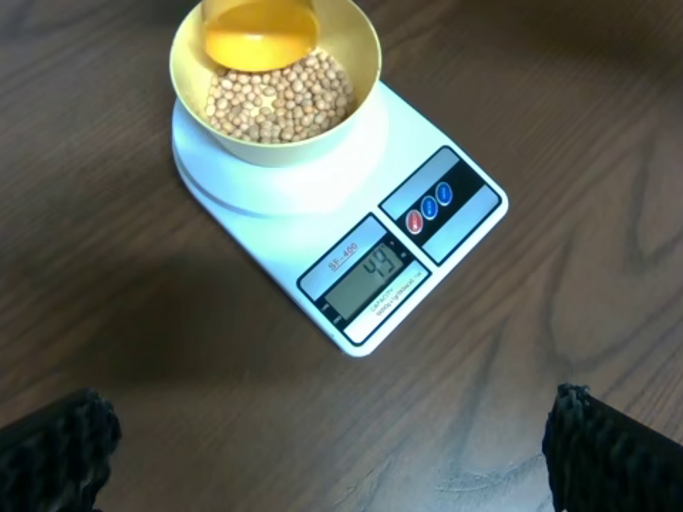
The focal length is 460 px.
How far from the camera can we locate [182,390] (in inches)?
10.87

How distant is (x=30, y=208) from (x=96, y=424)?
0.286 metres

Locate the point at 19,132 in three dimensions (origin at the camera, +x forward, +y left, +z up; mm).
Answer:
(332, 236, 90)

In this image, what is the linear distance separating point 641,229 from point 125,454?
36.4cm

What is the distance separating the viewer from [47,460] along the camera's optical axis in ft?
0.238

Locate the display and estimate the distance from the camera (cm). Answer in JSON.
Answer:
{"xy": [364, 270], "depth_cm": 28.6}

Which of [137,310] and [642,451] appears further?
[137,310]

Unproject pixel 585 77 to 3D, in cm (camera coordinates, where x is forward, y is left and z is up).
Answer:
(36.5, -19.3, 14.1)

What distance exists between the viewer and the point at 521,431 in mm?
275

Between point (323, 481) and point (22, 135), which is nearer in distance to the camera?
point (323, 481)

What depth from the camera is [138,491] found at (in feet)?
0.844

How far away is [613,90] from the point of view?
1.188 feet

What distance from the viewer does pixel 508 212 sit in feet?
1.060

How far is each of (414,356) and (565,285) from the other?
113 mm

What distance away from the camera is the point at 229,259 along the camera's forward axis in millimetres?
305

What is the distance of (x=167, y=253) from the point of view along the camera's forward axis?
304mm

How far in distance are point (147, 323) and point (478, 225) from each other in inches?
8.71

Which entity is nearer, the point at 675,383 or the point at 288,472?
the point at 288,472
